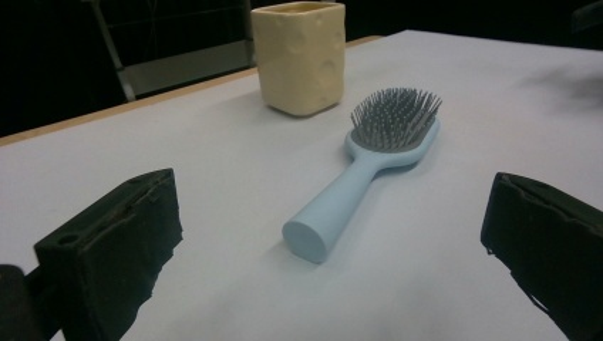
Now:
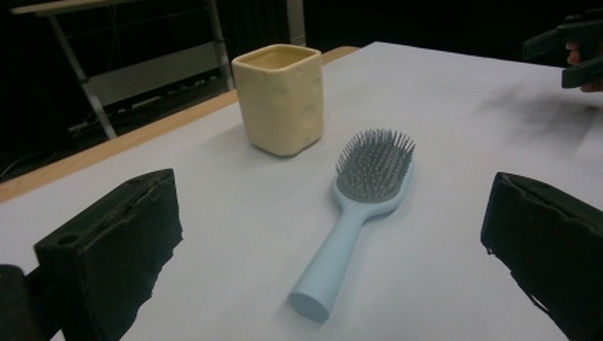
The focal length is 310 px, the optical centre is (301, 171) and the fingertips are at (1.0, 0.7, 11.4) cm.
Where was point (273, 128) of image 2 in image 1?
[288, 82]
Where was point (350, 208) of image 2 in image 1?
[363, 156]
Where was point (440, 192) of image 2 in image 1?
[466, 154]
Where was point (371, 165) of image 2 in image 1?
[390, 117]
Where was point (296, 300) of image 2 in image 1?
[291, 232]
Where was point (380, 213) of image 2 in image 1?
[396, 166]
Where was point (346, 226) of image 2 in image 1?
[357, 171]
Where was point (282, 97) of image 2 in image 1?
[299, 44]
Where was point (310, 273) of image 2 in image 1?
[312, 206]
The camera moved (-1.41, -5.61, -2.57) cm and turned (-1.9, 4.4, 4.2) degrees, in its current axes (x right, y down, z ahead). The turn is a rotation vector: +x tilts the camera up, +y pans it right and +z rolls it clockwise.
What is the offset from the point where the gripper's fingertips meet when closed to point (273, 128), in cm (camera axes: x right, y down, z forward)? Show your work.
In image 1: (288, 82)
Lens distortion: small
Without the rotation = (288, 82) rotated by (1.9, -4.4, -4.2) degrees = (257, 72)
Disparity in y = 72 - 128 = -56 px
Pixels from centre = 72 - 171 = -99 px
Depth = (focal length * move down - pixels from centre * move ahead) / disparity = (310 * (-5.61) - (-99) * (-2.57)) / (-56) = (-1739.1 - 254.43) / (-56) = -1993.53 / (-56) = 35.6 cm
Right of the camera = (x - centre x) * depth / focal length = (273 - 301) * 35.6 / 310 = -3.2 cm
Down from the camera = (y - centre y) * depth / focal length = (128 - 171) * 35.6 / 310 = -4.9 cm
Offset = (right, down, depth) - fingertips = (-3.2, -4.9, 35.6) - (1.0, 0.7, 11.4) = (-4.2, -5.6, 24.2) cm
Is that point where the fingertips would close? no
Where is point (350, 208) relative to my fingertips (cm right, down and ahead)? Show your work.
In image 1: (363, 156)
Lens distortion: small
Without the rotation = (363, 156) rotated by (1.9, -4.4, -4.2) degrees = (337, 142)
Disparity in y = 142 - 208 = -66 px
Pixels from centre = 142 - 171 = -29 px
Depth = (focal length * move down - pixels from centre * move ahead) / disparity = (310 * (-5.61) - (-29) * (-2.57)) / (-66) = (-1739.1 - 74.53) / (-66) = -1813.63 / (-66) = 27.5 cm
Right of the camera = (x - centre x) * depth / focal length = (350 - 301) * 27.5 / 310 = 4.3 cm
Down from the camera = (y - centre y) * depth / focal length = (208 - 171) * 27.5 / 310 = 3.3 cm
Offset = (right, down, depth) - fingertips = (4.3, 3.3, 27.5) - (1.0, 0.7, 11.4) = (3.3, 2.6, 16.1) cm
Is that point where the fingertips would close? no
